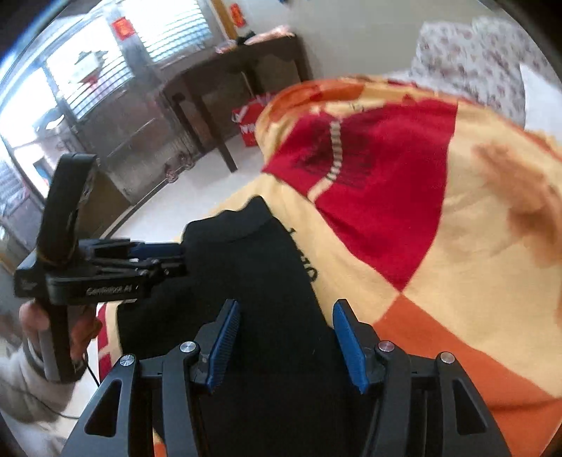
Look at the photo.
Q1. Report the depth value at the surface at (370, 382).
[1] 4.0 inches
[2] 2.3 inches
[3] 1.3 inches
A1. [2]

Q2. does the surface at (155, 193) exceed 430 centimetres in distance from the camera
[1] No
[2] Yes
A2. [1]

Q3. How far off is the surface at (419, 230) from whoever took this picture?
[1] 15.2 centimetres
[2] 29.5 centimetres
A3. [1]

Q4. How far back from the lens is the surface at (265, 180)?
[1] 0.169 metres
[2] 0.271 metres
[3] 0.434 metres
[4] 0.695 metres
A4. [2]

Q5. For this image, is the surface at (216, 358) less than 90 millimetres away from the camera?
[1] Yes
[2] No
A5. [1]

